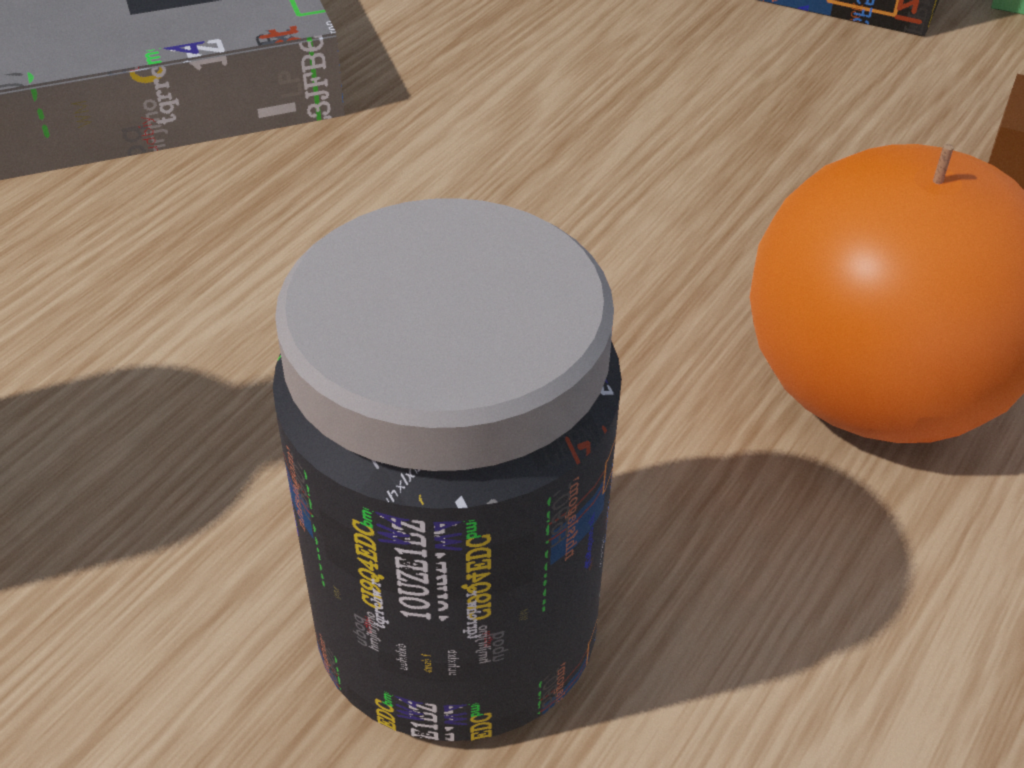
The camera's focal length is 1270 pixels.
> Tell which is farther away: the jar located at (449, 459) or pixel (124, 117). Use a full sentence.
When the jar located at (449, 459) and pixel (124, 117) are compared by camera distance, the farther is pixel (124, 117).
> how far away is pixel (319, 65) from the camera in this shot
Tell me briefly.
The depth of pixel (319, 65) is 44.4 centimetres.
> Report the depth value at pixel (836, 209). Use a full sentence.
In this image, the depth of pixel (836, 209) is roughly 31.6 centimetres.
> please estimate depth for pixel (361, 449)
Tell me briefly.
Pixel (361, 449) lies at roughly 22.1 centimetres from the camera.
